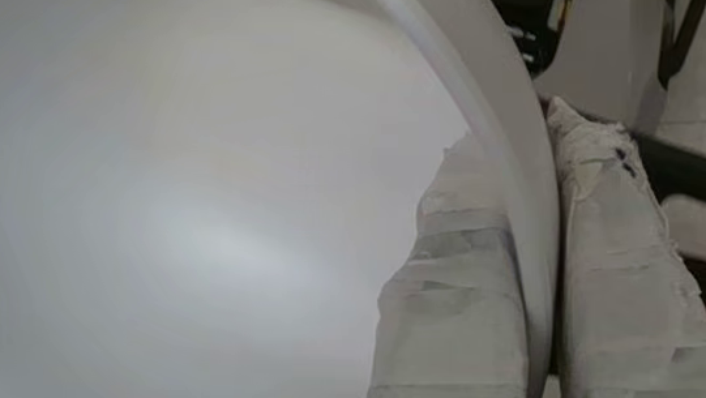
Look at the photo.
Input: I'd like the distance from the camera to the spot at pixel (191,214). Answer in cm. Number only.
Output: 20.3
Input: What's the camera's distance to the spot at pixel (129,226)? Answer in cm. Number only.
Output: 20.2
Input: How far is the spot at pixel (343,315) from where the picture was taken? Answer in cm. Number only.
Output: 19.8
